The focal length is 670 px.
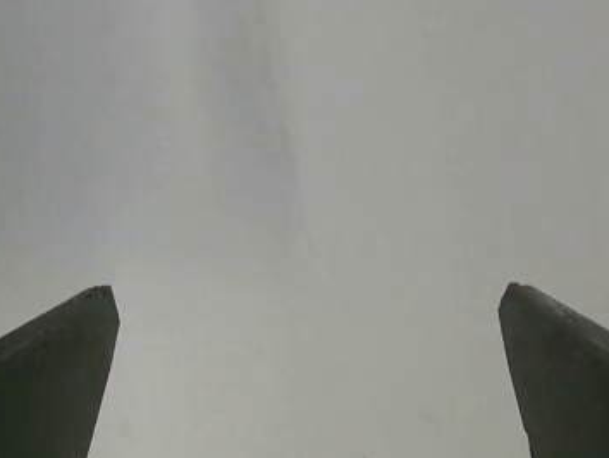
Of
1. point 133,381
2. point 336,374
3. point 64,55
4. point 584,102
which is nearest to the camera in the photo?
point 64,55

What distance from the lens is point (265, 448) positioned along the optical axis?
0.310 meters

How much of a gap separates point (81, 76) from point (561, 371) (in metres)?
0.223

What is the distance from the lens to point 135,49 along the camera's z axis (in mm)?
276

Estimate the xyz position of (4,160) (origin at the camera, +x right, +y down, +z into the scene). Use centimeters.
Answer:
(-11.8, -2.7, 26.5)

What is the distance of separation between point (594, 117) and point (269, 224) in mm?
184

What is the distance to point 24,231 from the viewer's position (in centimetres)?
27.0

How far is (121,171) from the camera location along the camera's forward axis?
10.99 inches

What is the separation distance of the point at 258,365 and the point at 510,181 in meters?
0.154

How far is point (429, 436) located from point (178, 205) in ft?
0.555

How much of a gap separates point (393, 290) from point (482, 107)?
0.100 meters

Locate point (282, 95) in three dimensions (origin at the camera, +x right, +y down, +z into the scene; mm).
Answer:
(-10, -59, 297)

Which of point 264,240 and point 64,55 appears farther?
point 264,240

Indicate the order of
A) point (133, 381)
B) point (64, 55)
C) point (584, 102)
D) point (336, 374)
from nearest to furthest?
point (64, 55)
point (133, 381)
point (336, 374)
point (584, 102)

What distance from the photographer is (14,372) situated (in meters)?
0.102

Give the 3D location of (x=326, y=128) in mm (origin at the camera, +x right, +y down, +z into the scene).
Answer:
(10, -46, 305)

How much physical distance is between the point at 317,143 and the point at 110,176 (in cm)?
9.1

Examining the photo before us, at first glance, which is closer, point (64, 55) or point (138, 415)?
point (64, 55)

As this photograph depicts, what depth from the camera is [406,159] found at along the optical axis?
319mm

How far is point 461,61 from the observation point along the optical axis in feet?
1.058

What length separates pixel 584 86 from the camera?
346 millimetres

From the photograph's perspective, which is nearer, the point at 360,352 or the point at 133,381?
the point at 133,381

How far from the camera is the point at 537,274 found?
34.7 centimetres
